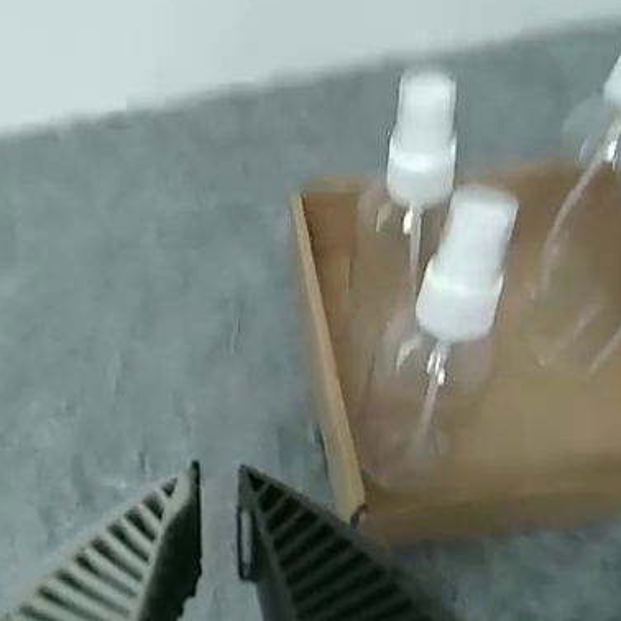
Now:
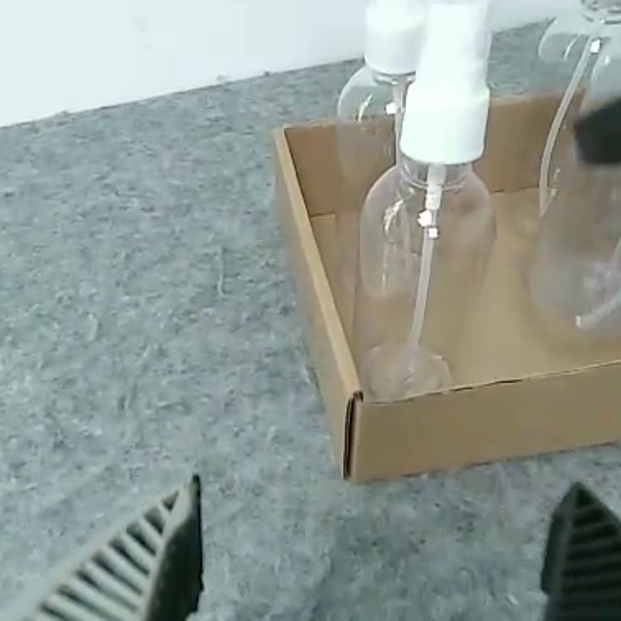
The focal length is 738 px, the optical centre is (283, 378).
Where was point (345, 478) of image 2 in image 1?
hidden
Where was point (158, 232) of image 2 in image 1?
[172, 266]
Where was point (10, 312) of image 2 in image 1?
[39, 356]
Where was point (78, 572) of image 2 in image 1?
on the gripper
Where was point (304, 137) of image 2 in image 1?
[319, 182]
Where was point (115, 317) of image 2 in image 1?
[138, 365]
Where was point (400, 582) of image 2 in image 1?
out of view
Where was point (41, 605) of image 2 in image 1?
on the gripper
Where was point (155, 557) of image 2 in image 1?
on the gripper
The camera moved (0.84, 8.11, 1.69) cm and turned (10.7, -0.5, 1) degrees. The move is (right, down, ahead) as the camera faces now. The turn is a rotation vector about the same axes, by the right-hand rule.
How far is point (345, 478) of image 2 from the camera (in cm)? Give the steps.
In image 1: hidden, so can't triangulate
Estimated depth ≈ 24.9 cm
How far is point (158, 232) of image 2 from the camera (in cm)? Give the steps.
In image 1: (172, 266)
Lens distortion: small
With the camera's turn undone = (172, 266) rotated by (-10.7, 0.5, -1) degrees = (179, 407)
Shift in y = 407 − 232 = 175 px
Pixels from centre = 407 − 378 = 29 px
Depth = (focal length × move down − pixels from centre × move ahead) ÷ shift = (738 × 8.11 − 29 × 1.69) ÷ 175 = (5985.18 − 49.01) ÷ 175 = 5936.17 ÷ 175 = 33.9 cm
